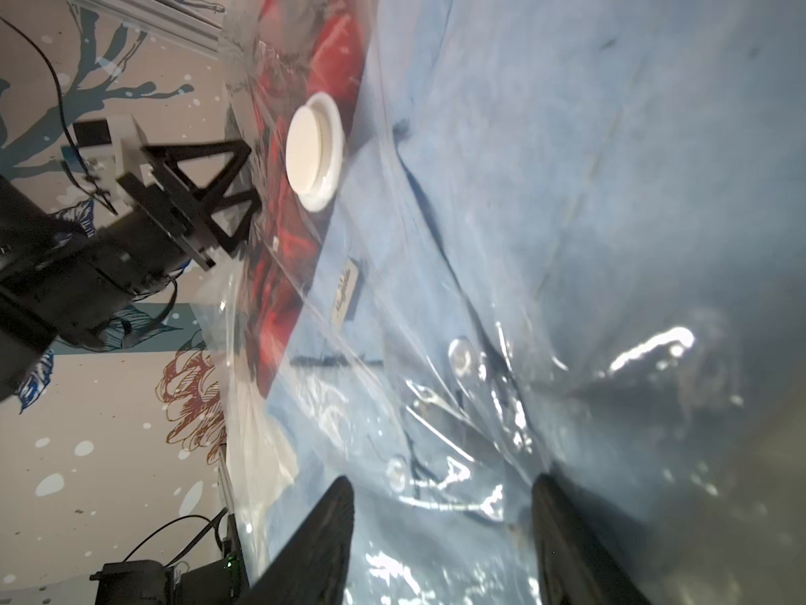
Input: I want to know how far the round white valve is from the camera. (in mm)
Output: 181 mm
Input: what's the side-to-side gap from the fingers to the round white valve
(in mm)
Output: 67 mm left
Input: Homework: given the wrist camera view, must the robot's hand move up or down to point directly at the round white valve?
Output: up
